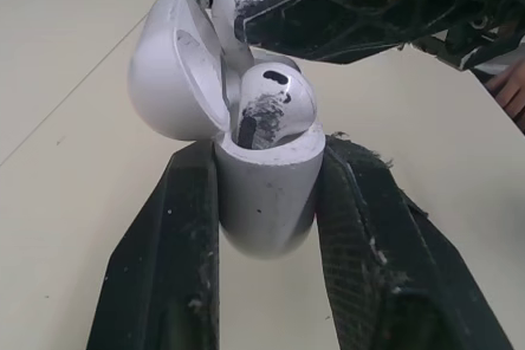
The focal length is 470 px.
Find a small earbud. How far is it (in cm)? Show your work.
Location: (277, 107)
Opposite edges: (273, 147), (282, 64)
Span in the image = √((282 − 273)² + (147 − 64)²) = 83 px
Actual span ≈ 1.5 cm
Distance from the camera = focal length × actual span ÷ span in the image = 470 × 1.5 ÷ 83 = 8.5 cm
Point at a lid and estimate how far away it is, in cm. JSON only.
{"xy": [176, 65], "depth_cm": 7.9}
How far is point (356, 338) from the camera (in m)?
0.067
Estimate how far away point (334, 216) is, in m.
0.075
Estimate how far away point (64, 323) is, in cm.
19.8
